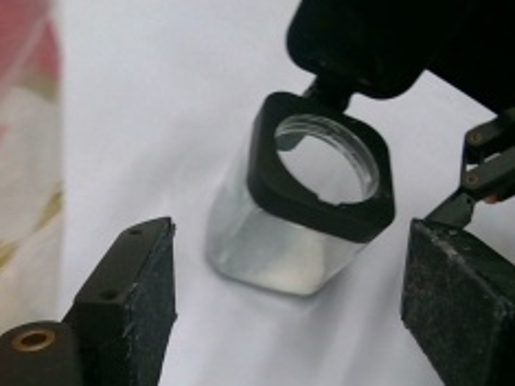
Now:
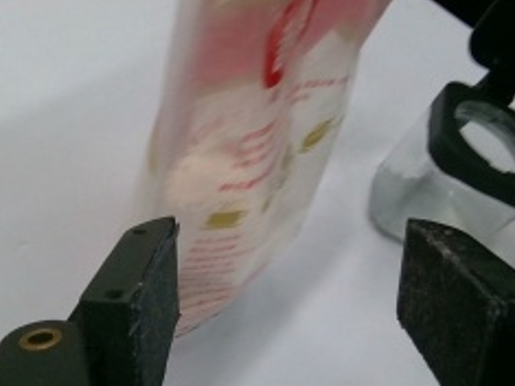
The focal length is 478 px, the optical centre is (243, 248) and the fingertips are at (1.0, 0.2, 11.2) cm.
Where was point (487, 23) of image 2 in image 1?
[304, 16]
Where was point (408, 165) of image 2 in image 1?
[236, 199]
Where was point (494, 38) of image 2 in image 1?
[316, 35]
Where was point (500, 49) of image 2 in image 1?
[326, 47]
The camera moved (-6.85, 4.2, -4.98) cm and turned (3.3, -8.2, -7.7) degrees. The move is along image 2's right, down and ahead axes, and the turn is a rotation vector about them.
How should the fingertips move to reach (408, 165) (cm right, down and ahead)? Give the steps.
Match in image 1: (236, 199)
Lens distortion: small
Corrected for the turn = (236, 199) rotated by (-3.3, 8.2, 7.7) degrees = (309, 230)
Shift in x = 309 - 408 = -99 px
Pixels from centre = 309 - 243 = 66 px
Depth = (focal length * move right - pixels from centre * move ahead) / shift = (478 * (-6.85) - 66 * (-4.98)) / (-99) = (-3274.3 - (-328.68)) / (-99) = -2945.62 / (-99) = 29.8 cm
Right of the camera = (x - centre x) * depth / focal length = (408 - 243) * 29.8 / 478 = 10.3 cm
Down from the camera = (y - centre y) * depth / focal length = (165 - 248) * 29.8 / 478 = -5.2 cm
Offset = (right, down, depth) - fingertips = (10.3, -5.2, 29.8) - (1.0, 0.2, 11.2) = (9.3, -5.4, 18.6) cm
Between the fingers? no
